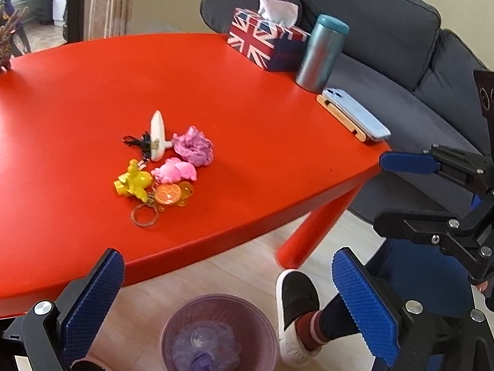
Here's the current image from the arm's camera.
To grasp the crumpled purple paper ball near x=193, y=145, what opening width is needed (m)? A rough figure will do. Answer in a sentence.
The crumpled purple paper ball near x=193, y=145 is approximately 0.04 meters in width.
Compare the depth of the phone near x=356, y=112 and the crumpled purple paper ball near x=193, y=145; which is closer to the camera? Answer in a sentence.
In the comparison between the phone near x=356, y=112 and the crumpled purple paper ball near x=193, y=145, the closer to the camera is the crumpled purple paper ball.
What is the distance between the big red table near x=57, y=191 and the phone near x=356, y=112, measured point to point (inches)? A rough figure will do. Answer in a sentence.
Going straight from the big red table near x=57, y=191 to the phone near x=356, y=112 covers 18 inches.
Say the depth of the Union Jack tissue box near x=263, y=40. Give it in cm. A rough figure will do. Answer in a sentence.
The camera sees the Union Jack tissue box near x=263, y=40 at a depth of 48 centimeters.
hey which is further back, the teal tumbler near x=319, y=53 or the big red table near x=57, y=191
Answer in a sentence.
Given the teal tumbler near x=319, y=53 and the big red table near x=57, y=191, the farther one from the lens is the teal tumbler.
